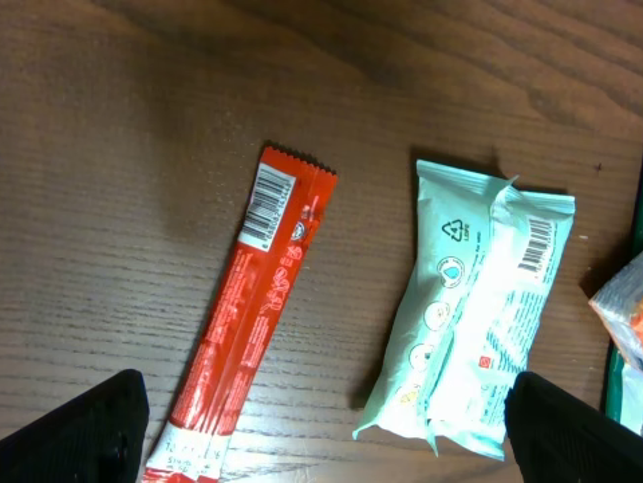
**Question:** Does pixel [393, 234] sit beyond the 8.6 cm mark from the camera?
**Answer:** yep

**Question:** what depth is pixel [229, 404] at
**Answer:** approx. 19.0 cm

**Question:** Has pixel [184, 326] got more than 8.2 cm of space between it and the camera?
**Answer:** yep

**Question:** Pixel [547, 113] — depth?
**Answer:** approx. 20.5 cm

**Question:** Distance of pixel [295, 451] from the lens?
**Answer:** approx. 20.9 cm

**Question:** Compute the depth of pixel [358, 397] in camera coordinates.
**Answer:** approx. 21.1 cm

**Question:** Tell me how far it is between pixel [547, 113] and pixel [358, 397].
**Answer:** approx. 16.3 cm

